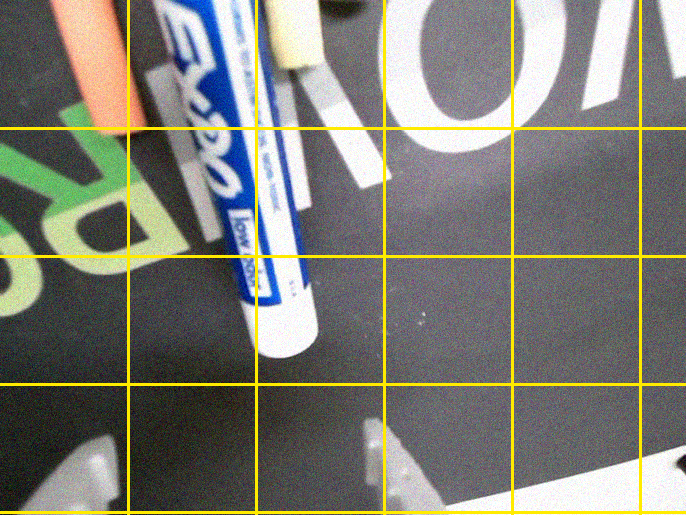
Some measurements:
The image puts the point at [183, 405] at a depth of 13.3 cm.
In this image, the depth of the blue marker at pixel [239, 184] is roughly 7.1 cm.
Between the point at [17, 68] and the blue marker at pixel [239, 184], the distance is 5.2 cm.
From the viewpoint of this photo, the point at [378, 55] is 7.6 cm away.
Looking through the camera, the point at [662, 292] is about 11.7 cm away.
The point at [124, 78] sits 7.0 cm from the camera.
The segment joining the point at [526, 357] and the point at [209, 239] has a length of 11.2 cm.
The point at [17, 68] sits 7.3 cm from the camera.
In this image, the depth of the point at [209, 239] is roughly 9.7 cm.
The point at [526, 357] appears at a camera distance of 13.1 cm.
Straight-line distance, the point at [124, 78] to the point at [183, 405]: 10.7 cm.
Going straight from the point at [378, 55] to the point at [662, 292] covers 11.5 cm.
